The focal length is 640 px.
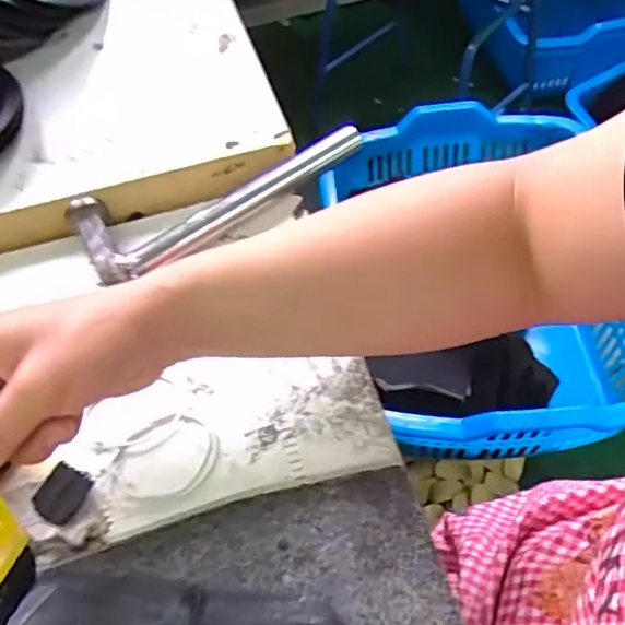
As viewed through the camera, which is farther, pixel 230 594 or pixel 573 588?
pixel 573 588

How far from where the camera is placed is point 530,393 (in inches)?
31.17

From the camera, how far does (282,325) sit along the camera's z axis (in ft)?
1.107

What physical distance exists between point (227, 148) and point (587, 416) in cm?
45.3

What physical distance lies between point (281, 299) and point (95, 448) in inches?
5.83

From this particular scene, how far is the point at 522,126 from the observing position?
99.1 centimetres

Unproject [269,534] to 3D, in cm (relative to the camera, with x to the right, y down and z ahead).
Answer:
(-2.2, 11.3, 32.8)

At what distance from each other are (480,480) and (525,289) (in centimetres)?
82.0

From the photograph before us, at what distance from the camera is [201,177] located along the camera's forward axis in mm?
471

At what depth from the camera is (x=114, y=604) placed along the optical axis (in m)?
0.312

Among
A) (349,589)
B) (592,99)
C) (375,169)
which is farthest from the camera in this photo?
(592,99)

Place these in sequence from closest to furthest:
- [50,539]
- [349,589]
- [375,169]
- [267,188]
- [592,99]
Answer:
[349,589] < [50,539] < [267,188] < [375,169] < [592,99]

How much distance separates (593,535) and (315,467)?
0.183 m

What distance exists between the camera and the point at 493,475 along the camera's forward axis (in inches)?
42.52

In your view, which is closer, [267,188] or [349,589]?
[349,589]

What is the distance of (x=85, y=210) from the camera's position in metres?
0.447

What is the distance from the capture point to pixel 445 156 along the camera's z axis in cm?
105.3

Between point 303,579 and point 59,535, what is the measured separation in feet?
0.450

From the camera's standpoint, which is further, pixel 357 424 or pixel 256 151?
pixel 256 151

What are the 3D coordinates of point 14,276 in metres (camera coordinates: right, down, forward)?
(-0.211, -0.025, 0.455)

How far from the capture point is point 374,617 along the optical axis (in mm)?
303

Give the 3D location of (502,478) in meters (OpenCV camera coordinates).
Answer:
(0.320, 0.279, 1.084)

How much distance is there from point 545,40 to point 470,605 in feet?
4.749
